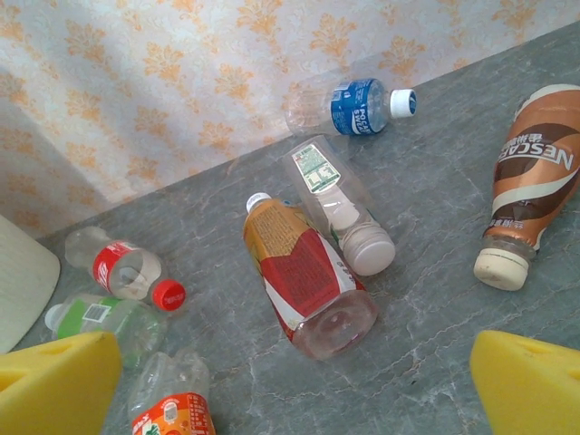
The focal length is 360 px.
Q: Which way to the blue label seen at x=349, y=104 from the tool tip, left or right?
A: I'm going with right.
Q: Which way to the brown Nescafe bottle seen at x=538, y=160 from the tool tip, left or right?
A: I'm going with right.
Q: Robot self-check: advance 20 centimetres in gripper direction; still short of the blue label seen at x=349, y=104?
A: Yes.
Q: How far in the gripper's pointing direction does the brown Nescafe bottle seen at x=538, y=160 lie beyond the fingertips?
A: 7 inches from the fingertips.
